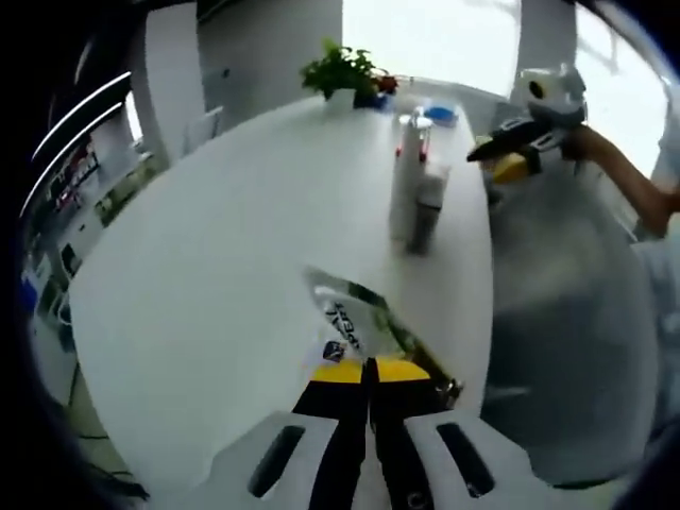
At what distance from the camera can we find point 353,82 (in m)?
0.741

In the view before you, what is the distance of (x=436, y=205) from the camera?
0.237m

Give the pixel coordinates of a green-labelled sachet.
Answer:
[356,324]

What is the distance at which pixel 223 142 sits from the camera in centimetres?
71.7

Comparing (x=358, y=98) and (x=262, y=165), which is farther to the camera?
(x=358, y=98)

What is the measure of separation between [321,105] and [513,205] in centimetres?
117.4

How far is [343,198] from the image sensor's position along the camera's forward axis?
392mm

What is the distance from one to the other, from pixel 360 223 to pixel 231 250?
0.212m

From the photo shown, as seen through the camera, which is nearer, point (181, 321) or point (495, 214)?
point (181, 321)

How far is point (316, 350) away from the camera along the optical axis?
0.721 ft

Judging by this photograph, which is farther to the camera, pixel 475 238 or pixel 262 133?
pixel 262 133

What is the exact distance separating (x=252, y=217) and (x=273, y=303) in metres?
0.192

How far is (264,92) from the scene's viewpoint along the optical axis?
1.928 m

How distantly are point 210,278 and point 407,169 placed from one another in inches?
11.82

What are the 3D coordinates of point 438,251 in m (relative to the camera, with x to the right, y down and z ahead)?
(0.107, -0.015, 0.307)

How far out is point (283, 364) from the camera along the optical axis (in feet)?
0.682

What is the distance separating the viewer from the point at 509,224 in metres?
0.319

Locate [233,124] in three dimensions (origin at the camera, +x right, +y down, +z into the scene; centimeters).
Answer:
(-174.6, -185.4, 226.3)
